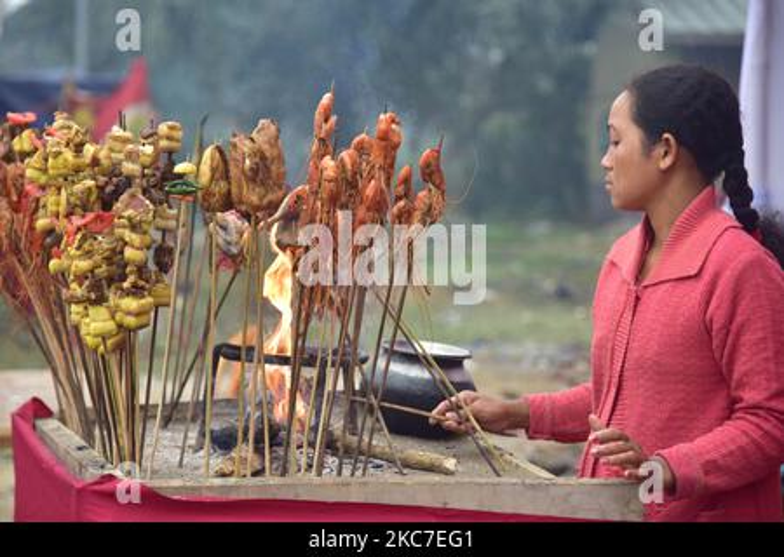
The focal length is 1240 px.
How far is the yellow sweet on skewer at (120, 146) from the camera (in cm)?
283.2
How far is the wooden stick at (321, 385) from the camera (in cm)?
287.1
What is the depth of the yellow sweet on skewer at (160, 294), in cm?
275.0
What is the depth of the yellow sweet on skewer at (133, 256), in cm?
266.6
